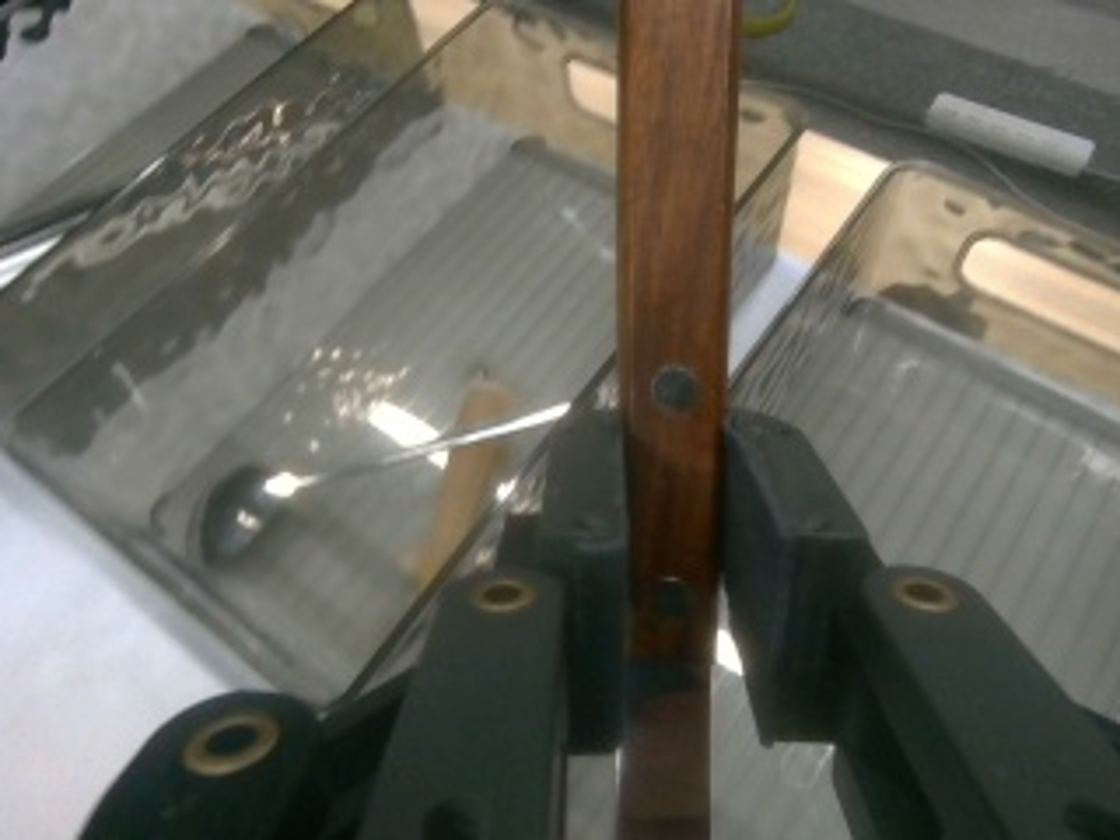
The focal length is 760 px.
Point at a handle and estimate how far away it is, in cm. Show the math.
Pixel: (670, 211)
Opposite edges: (623, 418), (721, 421)
Span in the image = √((721 − 623)² + (421 − 418)²) = 98 px
Real span ≈ 1.1 cm
Distance = focal length × real span / span in the image = 760 × 1.1 / 98 = 8.5 cm
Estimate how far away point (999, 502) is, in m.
0.286
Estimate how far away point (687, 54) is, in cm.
8.3
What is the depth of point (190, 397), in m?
0.296
